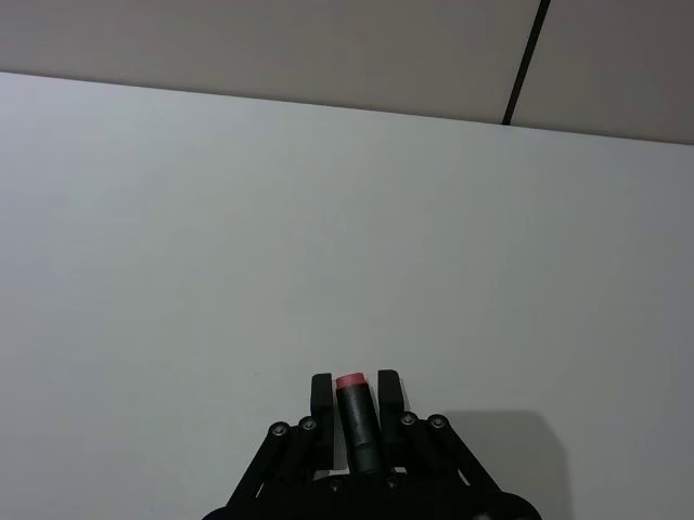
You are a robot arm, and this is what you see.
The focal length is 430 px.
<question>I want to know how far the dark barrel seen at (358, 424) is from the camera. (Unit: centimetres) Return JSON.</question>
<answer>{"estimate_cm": 15.0}</answer>
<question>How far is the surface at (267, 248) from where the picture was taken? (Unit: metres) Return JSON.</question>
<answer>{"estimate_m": 0.227}</answer>
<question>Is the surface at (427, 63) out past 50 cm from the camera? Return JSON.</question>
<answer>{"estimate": false}</answer>
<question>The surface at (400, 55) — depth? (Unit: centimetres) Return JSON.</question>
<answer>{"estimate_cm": 24.7}</answer>
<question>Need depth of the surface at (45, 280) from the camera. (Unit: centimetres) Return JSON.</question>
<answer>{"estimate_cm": 21.4}</answer>
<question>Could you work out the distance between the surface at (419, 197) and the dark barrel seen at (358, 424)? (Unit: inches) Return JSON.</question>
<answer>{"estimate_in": 5.3}</answer>
